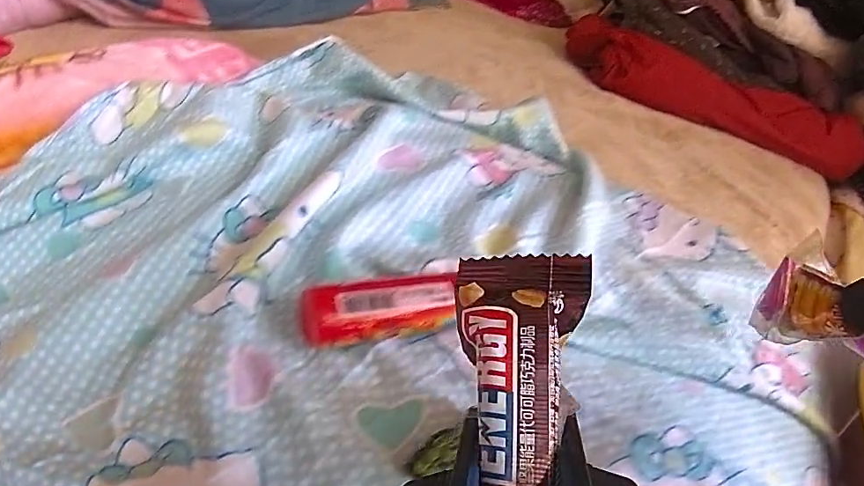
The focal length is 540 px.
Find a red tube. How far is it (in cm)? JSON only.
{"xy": [381, 312], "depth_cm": 24.3}
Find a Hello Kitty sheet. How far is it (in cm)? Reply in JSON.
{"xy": [117, 294], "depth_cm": 21.3}
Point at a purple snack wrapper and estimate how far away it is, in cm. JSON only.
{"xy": [795, 298], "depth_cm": 16.6}
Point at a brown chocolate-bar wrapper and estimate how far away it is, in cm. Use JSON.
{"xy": [524, 382], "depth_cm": 11.0}
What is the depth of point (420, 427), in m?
0.229
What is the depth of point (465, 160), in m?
0.401
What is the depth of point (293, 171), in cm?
31.7
